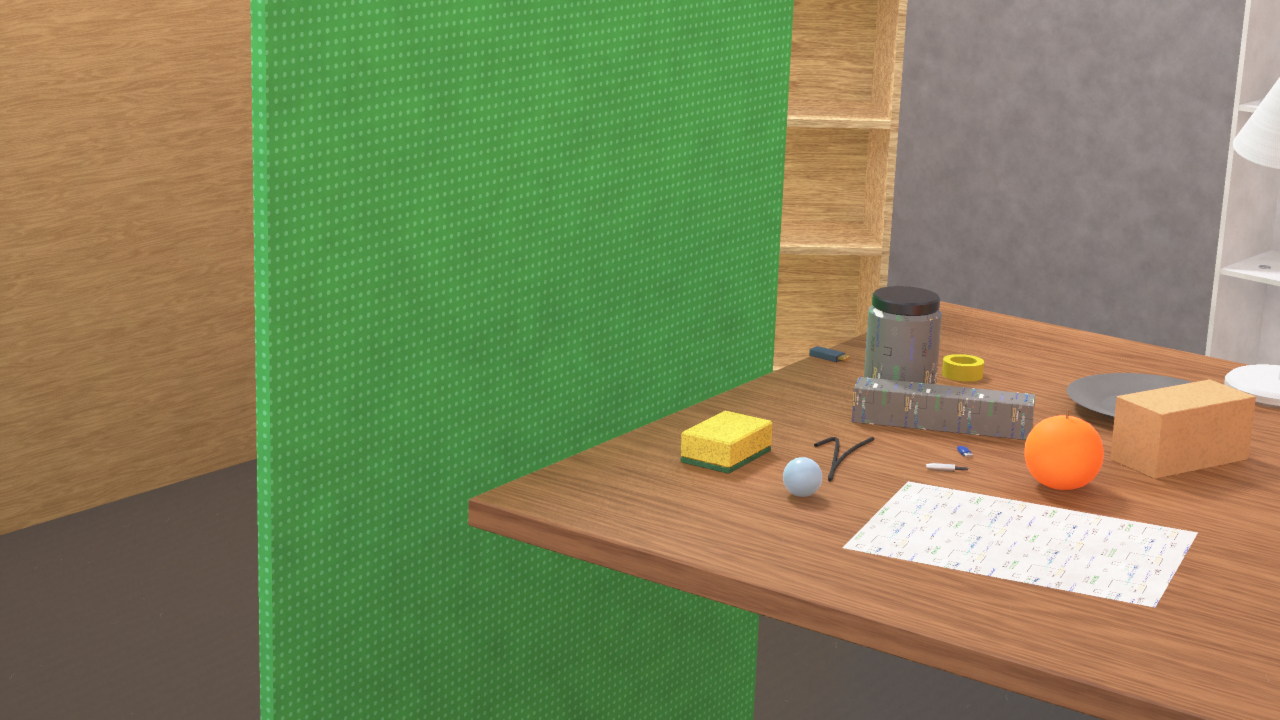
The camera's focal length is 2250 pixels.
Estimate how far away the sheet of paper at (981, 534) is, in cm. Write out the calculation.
Actual span ≈ 29.6 cm
Edge pixels: (873, 516), (1175, 569)
Apparent span = sqrt((1175 - 873)^2 + (569 - 516)^2) = 307 px
Depth = focal length * actual span / apparent span = 2250 * 29.6 / 307 = 216.9 cm
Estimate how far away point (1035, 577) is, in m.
2.08
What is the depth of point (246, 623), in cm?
406.1
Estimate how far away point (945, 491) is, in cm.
229.7
